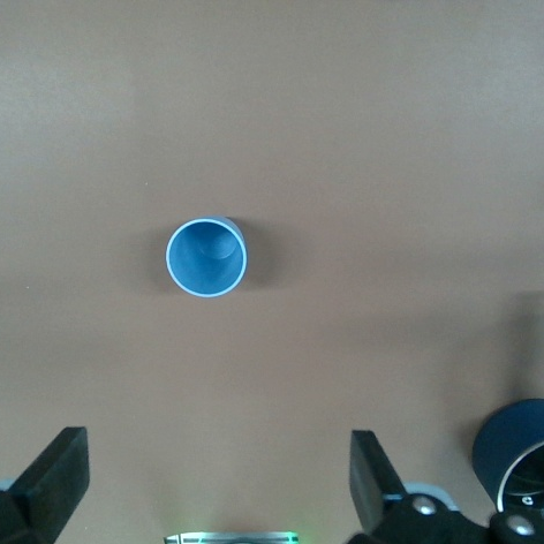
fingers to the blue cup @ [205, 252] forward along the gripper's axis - 15 inches
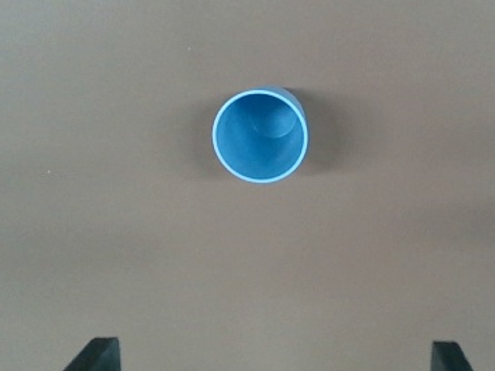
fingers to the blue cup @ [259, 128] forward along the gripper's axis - 15 inches
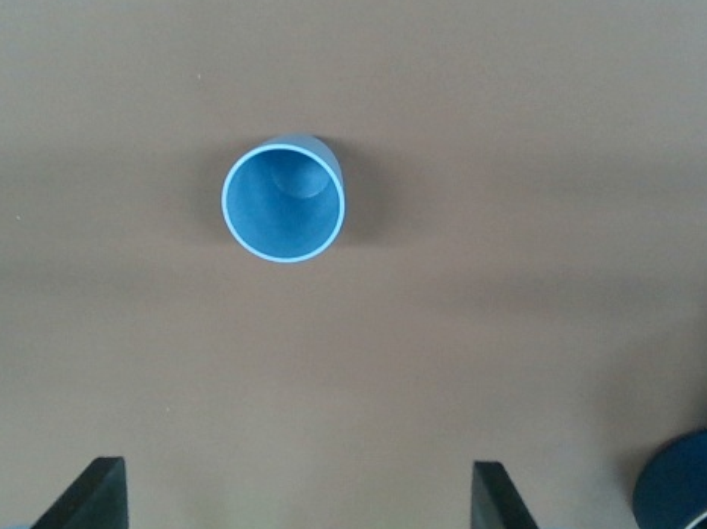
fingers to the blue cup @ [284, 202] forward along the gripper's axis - 12 inches
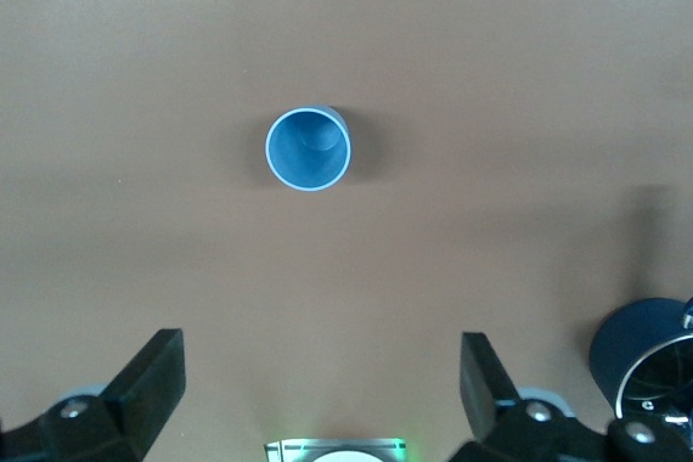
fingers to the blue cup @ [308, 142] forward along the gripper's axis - 15 inches
